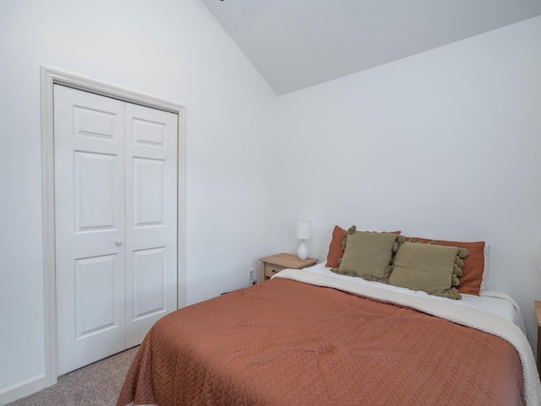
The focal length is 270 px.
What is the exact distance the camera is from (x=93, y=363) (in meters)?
2.03

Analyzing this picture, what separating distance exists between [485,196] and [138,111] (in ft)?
9.36

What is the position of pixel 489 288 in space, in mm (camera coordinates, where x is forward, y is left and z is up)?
(2056, -1693, -662)

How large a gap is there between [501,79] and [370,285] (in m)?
1.84

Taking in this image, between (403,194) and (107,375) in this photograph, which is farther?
(403,194)

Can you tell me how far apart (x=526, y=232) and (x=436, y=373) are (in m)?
1.59

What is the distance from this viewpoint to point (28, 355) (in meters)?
1.72

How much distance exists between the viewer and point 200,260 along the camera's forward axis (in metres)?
2.69

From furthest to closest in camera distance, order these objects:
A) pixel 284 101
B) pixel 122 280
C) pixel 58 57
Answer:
pixel 284 101 > pixel 122 280 > pixel 58 57

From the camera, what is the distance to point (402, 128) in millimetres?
2459

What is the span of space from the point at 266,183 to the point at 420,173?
173 centimetres

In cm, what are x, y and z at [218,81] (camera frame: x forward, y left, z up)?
(278, 54, 126)

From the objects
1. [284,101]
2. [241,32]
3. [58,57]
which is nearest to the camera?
[58,57]

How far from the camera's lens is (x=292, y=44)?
2.71 metres

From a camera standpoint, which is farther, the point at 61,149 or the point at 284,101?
the point at 284,101

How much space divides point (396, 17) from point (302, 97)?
1.24 metres

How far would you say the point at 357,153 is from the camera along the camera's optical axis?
9.03 feet

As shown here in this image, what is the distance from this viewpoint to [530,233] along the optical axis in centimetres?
191

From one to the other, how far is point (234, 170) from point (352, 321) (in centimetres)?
204

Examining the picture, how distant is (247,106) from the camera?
3.11 meters

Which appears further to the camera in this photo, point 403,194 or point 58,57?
point 403,194

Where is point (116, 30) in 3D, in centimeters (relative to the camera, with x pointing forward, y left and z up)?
(205, 116, 130)

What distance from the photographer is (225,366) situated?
106cm
